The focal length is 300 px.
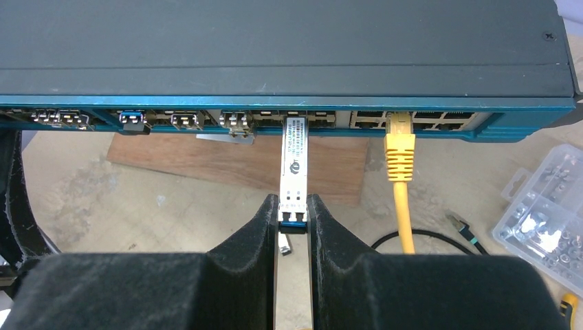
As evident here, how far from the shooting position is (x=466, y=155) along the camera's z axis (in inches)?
15.34

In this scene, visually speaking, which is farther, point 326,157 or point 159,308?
point 326,157

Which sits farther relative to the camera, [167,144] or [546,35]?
[167,144]

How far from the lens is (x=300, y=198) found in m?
0.14

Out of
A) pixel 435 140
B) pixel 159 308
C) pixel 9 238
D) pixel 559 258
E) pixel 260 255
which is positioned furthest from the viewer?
pixel 435 140

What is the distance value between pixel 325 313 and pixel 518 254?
0.36 metres

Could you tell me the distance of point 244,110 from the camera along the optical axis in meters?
0.14

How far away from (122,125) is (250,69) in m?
0.09

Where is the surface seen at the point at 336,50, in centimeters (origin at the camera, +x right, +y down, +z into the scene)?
(1.8, -5.5, 13.8)

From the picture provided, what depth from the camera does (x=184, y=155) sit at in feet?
1.58

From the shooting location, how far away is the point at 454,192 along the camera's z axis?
15.07 inches

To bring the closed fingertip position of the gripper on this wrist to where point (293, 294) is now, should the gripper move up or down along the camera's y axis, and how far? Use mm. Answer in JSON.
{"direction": "down", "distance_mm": 144}

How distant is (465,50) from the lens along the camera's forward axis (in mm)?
130

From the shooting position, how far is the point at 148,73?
0.478 ft

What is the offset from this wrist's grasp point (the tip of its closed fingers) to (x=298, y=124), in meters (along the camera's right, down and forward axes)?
(0.003, -0.048, 0.001)

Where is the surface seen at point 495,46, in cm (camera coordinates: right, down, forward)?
(8.7, -5.4, 12.9)

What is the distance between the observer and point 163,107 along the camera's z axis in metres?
0.14

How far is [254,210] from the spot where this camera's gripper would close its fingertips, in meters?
0.30

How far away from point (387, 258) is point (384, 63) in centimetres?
11.5

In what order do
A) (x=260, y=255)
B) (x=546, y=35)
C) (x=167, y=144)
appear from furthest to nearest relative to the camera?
(x=167, y=144)
(x=546, y=35)
(x=260, y=255)

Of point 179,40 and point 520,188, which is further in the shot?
point 520,188

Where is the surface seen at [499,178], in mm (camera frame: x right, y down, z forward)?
(256, 12, 374)

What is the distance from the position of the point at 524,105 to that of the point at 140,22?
18.7cm

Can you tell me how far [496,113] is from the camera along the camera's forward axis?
5.32 inches

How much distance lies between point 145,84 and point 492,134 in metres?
0.17

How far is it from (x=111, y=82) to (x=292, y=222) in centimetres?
11.3

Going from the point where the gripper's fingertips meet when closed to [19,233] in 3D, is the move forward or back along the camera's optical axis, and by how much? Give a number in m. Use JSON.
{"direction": "forward", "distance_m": 0.038}
